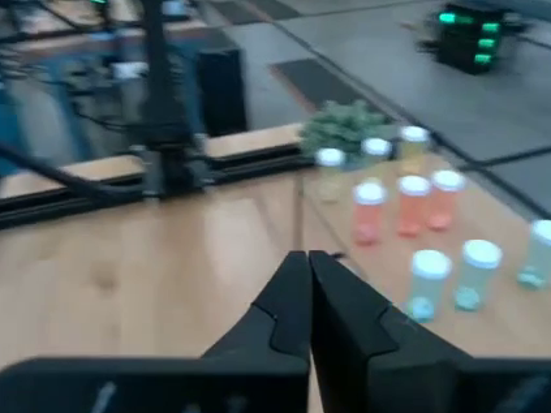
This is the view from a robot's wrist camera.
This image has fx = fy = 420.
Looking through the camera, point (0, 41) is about 73.8 in away.
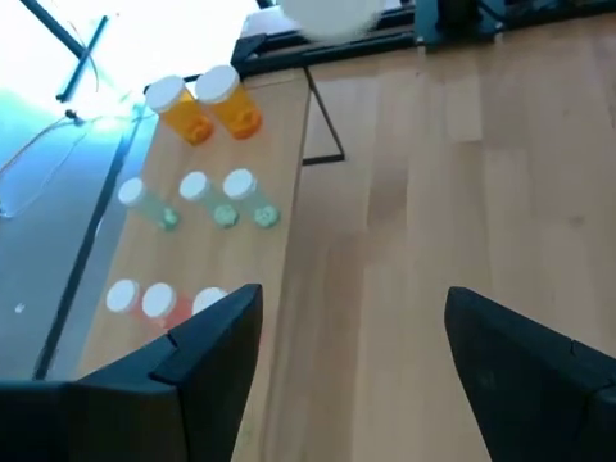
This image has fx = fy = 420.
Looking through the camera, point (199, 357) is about 2.6 in away.
